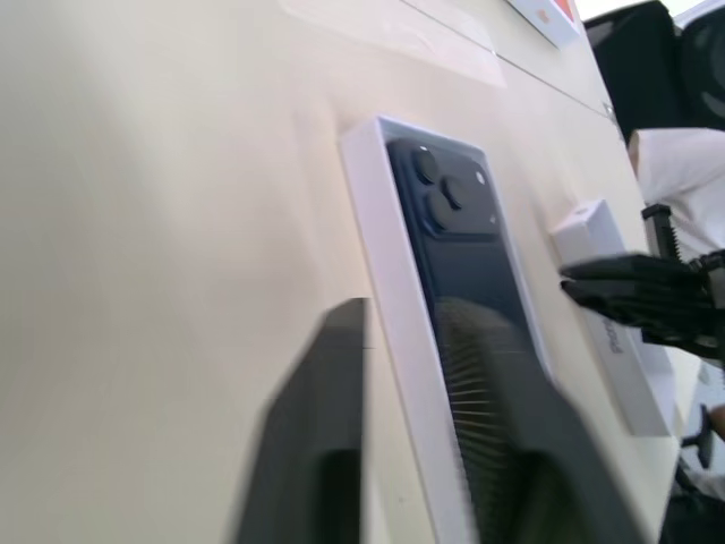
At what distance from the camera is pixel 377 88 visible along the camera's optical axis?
228 mm

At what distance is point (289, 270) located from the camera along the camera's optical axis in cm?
15.1

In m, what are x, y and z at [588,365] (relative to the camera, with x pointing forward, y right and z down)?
(0.336, 0.171, 0.070)

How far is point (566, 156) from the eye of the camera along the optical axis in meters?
0.44

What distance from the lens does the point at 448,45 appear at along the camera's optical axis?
0.31 meters

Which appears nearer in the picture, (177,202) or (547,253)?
(177,202)

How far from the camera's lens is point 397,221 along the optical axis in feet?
0.57

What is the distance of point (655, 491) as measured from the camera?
14.38 inches

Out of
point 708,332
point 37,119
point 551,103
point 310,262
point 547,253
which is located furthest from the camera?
point 551,103

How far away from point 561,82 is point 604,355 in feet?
1.09

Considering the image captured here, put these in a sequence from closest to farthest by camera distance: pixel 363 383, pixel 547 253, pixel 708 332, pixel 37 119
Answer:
pixel 363 383, pixel 37 119, pixel 708 332, pixel 547 253

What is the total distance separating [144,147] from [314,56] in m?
0.10

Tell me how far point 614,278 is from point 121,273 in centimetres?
21.3

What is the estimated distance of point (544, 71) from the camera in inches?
18.56

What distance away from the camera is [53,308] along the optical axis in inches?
3.92

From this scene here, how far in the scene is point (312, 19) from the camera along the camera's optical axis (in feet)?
0.67

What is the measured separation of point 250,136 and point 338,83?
68 mm

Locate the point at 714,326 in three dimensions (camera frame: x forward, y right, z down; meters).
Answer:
(0.217, 0.173, 0.026)

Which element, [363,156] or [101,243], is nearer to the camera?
[101,243]

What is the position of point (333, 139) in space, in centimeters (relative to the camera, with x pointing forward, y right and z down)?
(19.1, -1.2, -5.7)

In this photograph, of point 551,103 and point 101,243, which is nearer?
point 101,243

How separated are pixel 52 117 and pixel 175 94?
37mm

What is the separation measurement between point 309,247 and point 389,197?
3.8 centimetres
